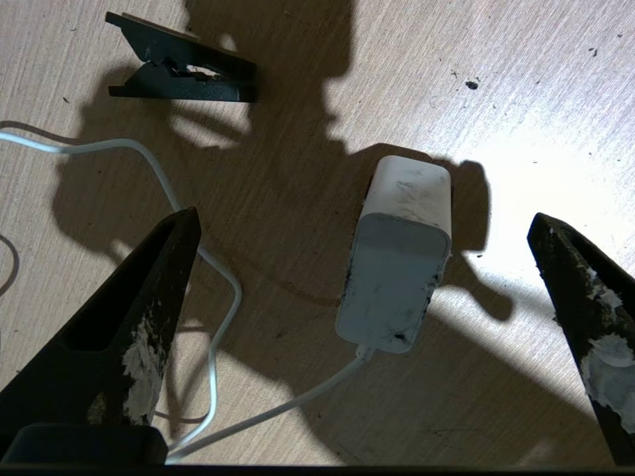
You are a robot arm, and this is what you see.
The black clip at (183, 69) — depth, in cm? 19.6
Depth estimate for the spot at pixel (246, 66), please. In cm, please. 19.3
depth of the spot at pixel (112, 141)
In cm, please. 22.4
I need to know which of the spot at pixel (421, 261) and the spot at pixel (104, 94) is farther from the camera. spot at pixel (104, 94)
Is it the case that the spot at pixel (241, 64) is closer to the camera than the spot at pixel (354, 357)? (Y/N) Y
